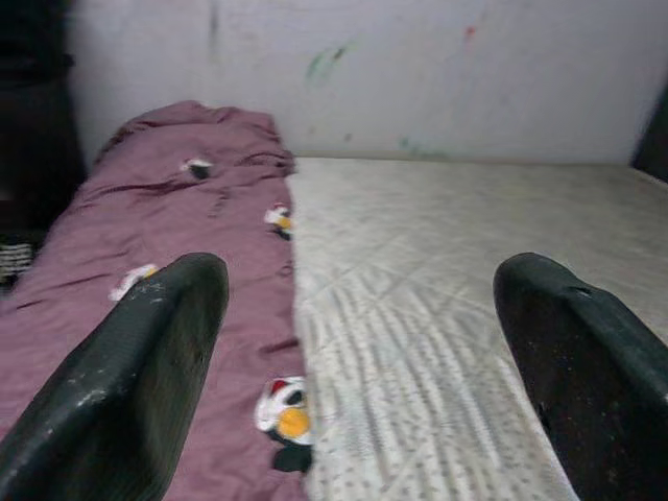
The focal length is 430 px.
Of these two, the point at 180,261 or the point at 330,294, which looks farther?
the point at 330,294

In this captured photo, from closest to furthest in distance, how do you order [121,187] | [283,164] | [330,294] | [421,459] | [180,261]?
[180,261] < [421,459] < [330,294] < [121,187] < [283,164]

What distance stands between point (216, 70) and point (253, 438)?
3.397ft

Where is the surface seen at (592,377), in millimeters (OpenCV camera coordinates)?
(41, 20, 67)

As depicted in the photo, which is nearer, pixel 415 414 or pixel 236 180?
pixel 415 414

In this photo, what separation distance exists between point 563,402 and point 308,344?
0.563 m

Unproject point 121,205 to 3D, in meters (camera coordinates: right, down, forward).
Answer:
(-0.449, -0.094, 0.882)

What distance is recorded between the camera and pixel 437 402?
21.61 inches

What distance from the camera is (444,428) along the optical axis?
20.30 inches

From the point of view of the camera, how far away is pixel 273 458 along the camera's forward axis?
0.447 metres

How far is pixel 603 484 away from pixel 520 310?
33 millimetres

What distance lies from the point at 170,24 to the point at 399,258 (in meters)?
0.867

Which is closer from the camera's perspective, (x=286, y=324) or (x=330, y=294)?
(x=286, y=324)

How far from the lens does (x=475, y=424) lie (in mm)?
525

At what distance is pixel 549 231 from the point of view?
1006mm

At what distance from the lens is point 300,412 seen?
0.496 metres

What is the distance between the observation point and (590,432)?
0.068 meters

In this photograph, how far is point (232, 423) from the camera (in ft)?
1.567

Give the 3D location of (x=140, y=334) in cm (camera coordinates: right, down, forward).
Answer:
(-3.0, 1.3, 6.4)

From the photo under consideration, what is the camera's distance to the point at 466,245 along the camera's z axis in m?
0.911

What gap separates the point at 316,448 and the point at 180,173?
731 mm

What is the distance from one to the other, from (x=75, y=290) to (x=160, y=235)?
0.602 feet

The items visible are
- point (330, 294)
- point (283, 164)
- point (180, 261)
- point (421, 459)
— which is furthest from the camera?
point (283, 164)
